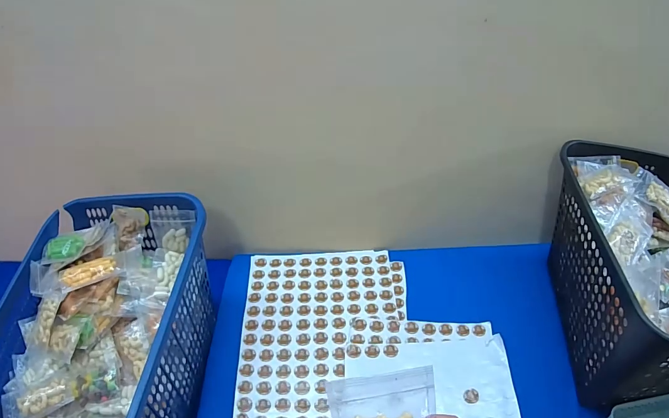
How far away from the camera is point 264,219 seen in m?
0.92

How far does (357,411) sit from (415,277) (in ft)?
2.09

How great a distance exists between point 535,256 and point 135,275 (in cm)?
99.2

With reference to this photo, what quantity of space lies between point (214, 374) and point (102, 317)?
0.26m

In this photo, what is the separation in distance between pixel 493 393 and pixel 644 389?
32.6cm

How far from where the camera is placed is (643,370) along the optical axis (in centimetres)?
45.7

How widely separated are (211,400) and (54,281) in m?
0.42

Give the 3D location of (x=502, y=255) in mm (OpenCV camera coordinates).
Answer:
(459, 120, 975)

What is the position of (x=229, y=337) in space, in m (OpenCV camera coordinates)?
(-0.233, 0.278, 0.791)

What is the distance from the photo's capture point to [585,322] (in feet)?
2.03

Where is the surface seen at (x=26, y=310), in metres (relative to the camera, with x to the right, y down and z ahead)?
(-0.664, 0.197, 0.608)

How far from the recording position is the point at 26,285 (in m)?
0.64

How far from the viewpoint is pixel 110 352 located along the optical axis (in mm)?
592

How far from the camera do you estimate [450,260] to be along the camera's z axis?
97.5 cm

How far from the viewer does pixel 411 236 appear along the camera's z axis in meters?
0.96

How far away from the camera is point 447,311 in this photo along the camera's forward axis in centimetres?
84.3

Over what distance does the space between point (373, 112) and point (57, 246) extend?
29.17 inches

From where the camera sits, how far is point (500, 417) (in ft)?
2.07
